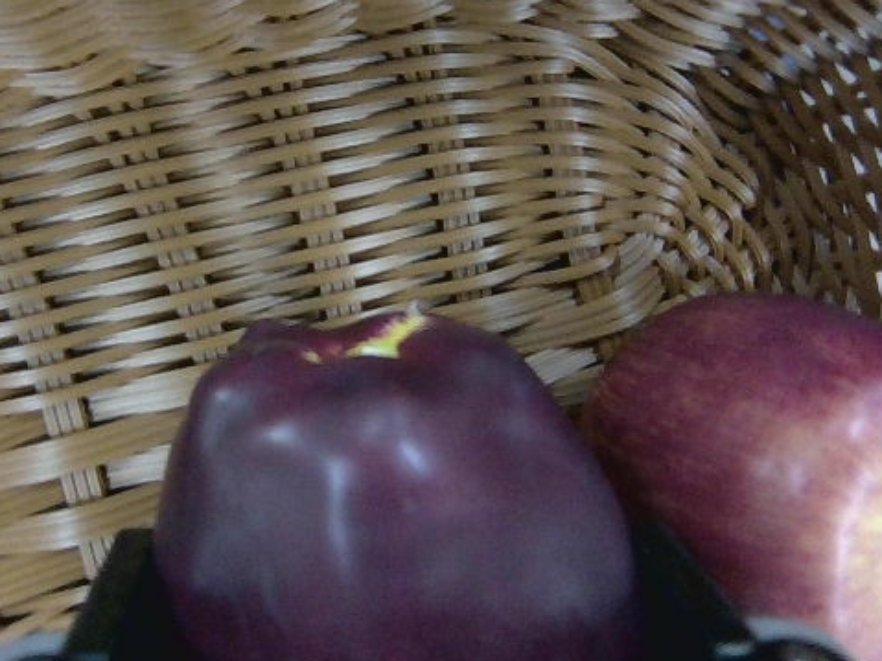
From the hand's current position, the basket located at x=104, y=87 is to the left.
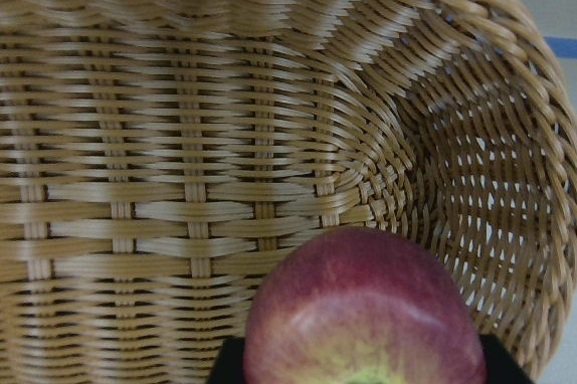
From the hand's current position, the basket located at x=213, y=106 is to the left.
